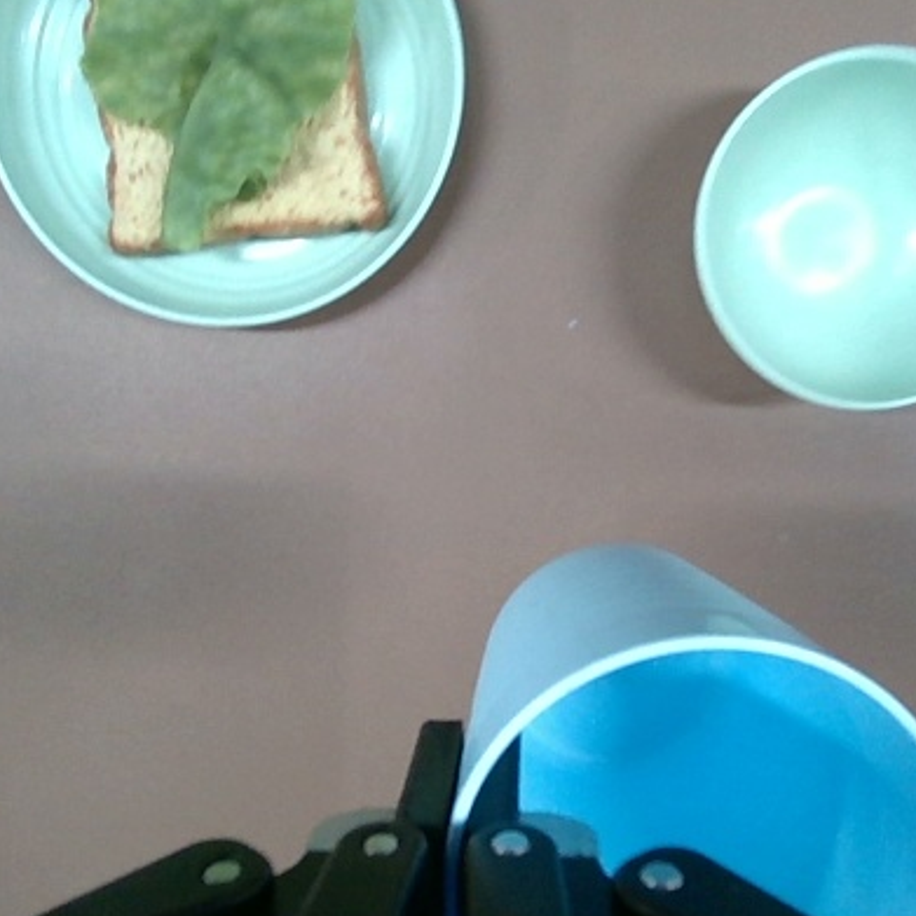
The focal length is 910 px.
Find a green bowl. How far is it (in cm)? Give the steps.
Pixel: (875, 214)
Endpoints: (873, 48), (873, 408)
Apparent size = 408 - 48 = 360 px
Physical size ≈ 13.7 cm
Distance = focal length · physical size / apparent size = 910 · 13.7 / 360 = 34.6 cm
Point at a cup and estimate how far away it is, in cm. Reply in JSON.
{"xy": [682, 722], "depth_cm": 21.2}
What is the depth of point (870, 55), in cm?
33.8
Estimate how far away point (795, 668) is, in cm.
18.4
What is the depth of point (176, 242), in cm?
36.4
